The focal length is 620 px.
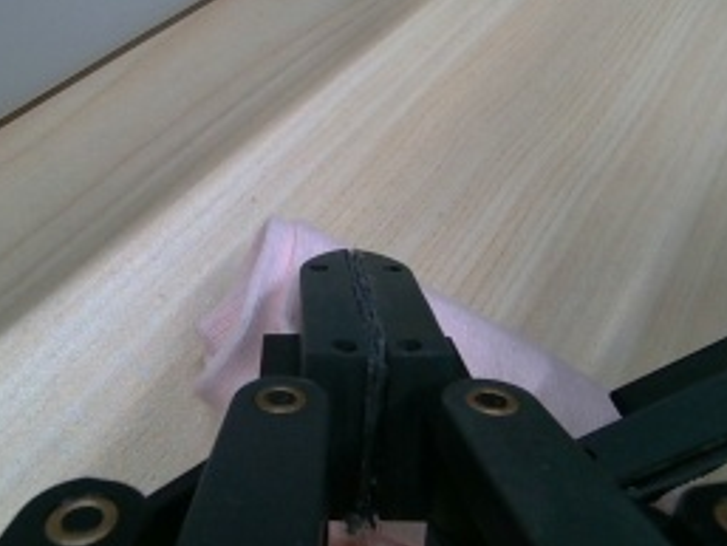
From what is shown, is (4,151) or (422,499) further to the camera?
(4,151)

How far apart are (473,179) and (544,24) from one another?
0.080m

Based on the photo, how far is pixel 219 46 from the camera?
16.9 cm

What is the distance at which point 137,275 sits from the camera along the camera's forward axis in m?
0.128

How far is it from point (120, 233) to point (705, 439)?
114 millimetres

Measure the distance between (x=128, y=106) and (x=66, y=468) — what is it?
0.090 m

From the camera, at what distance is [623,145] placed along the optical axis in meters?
0.192

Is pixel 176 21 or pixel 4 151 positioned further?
pixel 176 21

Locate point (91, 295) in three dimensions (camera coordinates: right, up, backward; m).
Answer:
(-0.057, -0.005, -0.123)

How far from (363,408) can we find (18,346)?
0.084 metres

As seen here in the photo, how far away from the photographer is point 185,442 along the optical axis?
11.4 cm

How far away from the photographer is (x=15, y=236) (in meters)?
0.125

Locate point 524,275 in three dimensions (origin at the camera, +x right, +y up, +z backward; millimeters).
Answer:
(39, -1, -157)

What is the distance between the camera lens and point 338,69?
0.176 m

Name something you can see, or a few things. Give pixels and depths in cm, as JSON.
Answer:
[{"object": "pink cloth", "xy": [241, 340], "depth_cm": 12.3}]

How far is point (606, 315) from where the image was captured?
0.517 ft

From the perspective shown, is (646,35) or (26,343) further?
(646,35)

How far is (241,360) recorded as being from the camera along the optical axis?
12.1 centimetres
